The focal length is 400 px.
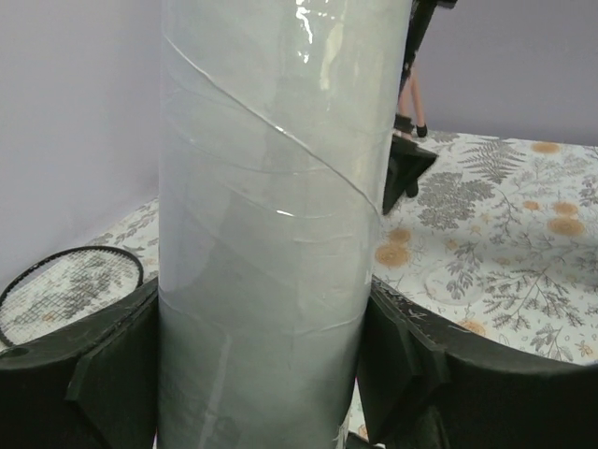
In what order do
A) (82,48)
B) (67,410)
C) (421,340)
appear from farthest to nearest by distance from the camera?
(82,48) > (421,340) > (67,410)

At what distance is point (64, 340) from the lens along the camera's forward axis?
0.078 m

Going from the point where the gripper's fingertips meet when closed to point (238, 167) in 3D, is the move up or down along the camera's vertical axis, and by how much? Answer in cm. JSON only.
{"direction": "up", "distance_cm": 3.2}

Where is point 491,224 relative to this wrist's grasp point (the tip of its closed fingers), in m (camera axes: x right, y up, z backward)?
(0.267, 0.021, -0.403)

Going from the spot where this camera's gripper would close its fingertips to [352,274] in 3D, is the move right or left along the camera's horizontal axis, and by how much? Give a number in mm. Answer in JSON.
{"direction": "right", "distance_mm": 25}

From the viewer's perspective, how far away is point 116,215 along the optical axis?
0.711 metres

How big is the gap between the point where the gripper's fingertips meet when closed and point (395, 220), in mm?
464

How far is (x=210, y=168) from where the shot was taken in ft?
0.273

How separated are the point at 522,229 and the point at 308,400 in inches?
20.46

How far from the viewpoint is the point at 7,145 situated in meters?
0.550

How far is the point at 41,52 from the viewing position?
559 mm

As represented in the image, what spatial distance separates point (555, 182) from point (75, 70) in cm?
74.2

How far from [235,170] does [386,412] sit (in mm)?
71

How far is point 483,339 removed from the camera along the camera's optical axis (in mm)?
88

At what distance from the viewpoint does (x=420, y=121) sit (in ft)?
2.594

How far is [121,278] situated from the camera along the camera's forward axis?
0.569m

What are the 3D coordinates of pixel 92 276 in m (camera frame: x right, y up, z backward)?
(-0.311, -0.078, -0.581)

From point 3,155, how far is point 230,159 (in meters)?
0.630

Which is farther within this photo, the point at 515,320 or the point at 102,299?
the point at 102,299

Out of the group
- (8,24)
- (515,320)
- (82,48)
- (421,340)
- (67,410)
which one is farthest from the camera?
(82,48)

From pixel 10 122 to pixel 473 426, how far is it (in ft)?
2.225

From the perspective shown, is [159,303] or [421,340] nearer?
[421,340]

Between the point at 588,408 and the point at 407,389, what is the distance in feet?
0.154

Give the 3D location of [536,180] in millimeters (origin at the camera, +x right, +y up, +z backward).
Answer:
(352, 66, -617)

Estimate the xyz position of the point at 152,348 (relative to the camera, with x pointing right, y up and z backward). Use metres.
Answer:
(-0.039, -0.033, -0.105)

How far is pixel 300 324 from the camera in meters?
0.092

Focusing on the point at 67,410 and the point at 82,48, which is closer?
the point at 67,410
